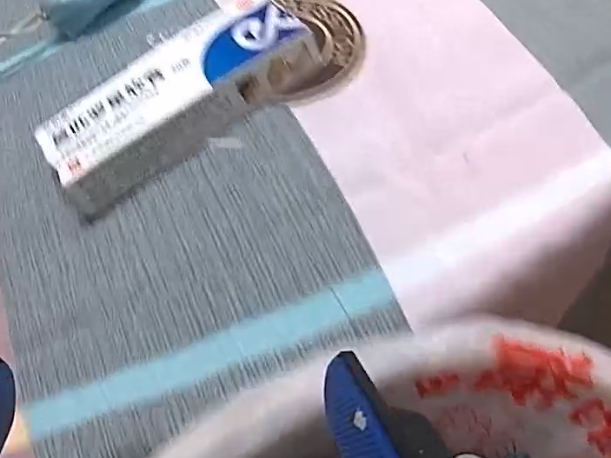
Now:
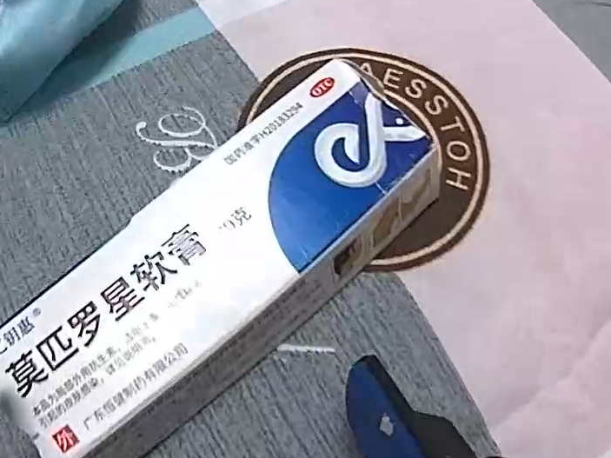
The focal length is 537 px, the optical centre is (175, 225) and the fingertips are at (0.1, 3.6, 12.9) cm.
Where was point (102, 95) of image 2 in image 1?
[130, 22]
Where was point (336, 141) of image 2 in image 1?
[246, 28]
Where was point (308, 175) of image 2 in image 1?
[228, 45]
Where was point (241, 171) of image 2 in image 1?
[190, 43]
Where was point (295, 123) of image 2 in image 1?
[224, 21]
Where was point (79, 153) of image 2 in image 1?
[112, 50]
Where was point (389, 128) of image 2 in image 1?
[280, 21]
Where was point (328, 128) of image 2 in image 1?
[243, 22]
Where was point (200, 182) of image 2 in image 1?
[166, 48]
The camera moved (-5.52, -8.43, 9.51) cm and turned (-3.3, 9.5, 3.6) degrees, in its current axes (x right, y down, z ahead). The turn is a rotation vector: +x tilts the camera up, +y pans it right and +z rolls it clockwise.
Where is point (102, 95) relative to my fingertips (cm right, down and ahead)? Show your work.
Match in image 1: (130, 22)
Lens distortion: too large to triangulate
Depth: about 18.0 cm
Right of the camera: about -2.5 cm
Down from the camera: about -4.5 cm
Offset = (right, down, depth) - fingertips = (-2.5, -4.5, 18.0) - (0.1, 3.6, 12.9) = (-2.6, -8.1, 5.1) cm
Between the fingers? no
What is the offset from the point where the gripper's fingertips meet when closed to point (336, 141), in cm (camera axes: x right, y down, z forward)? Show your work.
Match in image 1: (246, 28)
Lens distortion: small
With the camera's turn undone = (246, 28) rotated by (3.3, -9.5, -3.6) degrees = (144, -8)
Disparity in x = 144 - 336 = -192 px
Pixels from centre = 144 - 175 = -31 px
Depth = (focal length * move right - pixels from centre * move ahead) / disparity = (537 * (-5.52) - (-31) * 9.51) / (-192) = (-2964.24 - (-294.81)) / (-192) = -2669.43 / (-192) = 13.9 cm
Right of the camera: about 4.3 cm
Down from the camera: about -2.3 cm
Offset = (right, down, depth) - fingertips = (4.3, -2.3, 13.9) - (0.1, 3.6, 12.9) = (4.2, -5.9, 1.0) cm
Between the fingers? no
